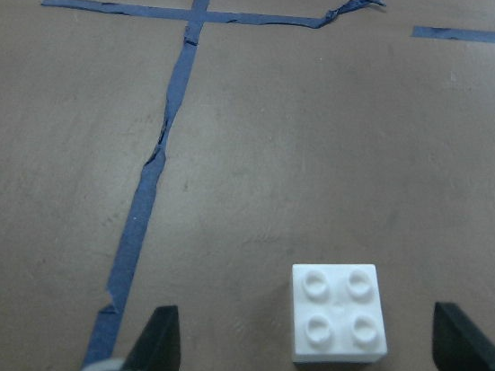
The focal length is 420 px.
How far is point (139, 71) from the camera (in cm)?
23.9
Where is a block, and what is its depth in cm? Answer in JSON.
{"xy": [338, 316], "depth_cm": 14.9}
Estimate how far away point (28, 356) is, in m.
0.159
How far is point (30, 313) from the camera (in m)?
0.167
